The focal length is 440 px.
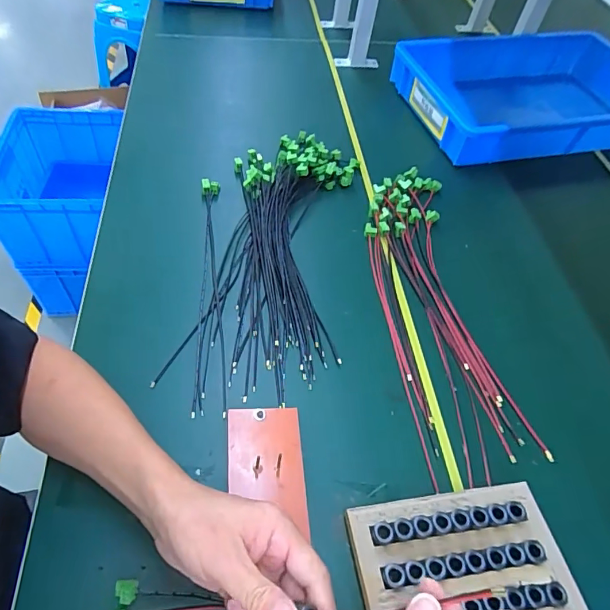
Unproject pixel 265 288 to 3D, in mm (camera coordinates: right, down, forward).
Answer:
(-51, -20, 547)

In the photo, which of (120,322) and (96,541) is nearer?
(96,541)

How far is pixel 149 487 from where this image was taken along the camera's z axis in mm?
320

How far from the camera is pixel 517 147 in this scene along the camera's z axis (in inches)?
29.28

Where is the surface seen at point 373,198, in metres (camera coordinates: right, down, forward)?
(0.096, -0.155, 0.667)

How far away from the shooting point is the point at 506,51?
91.6cm

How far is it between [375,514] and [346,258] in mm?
319

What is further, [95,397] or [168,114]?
[168,114]

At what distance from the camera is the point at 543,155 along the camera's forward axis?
77.8 centimetres

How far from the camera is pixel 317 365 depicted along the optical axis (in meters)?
0.495

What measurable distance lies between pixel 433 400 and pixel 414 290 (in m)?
0.153

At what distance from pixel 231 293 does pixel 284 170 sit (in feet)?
0.743

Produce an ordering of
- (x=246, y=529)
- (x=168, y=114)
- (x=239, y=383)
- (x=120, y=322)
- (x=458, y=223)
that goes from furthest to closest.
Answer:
(x=120, y=322), (x=168, y=114), (x=458, y=223), (x=239, y=383), (x=246, y=529)

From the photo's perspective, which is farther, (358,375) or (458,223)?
(458,223)

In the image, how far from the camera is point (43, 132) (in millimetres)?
1099

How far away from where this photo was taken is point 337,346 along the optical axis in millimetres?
514

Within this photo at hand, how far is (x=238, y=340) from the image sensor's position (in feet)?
1.655

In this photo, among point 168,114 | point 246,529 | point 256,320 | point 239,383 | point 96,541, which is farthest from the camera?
point 168,114

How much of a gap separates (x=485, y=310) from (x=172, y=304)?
0.574m

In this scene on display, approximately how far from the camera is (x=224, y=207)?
0.625 meters

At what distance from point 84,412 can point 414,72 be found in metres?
0.771

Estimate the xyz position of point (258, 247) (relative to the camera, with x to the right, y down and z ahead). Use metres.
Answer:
(-0.063, -0.075, 0.581)

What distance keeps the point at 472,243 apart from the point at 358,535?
418 mm
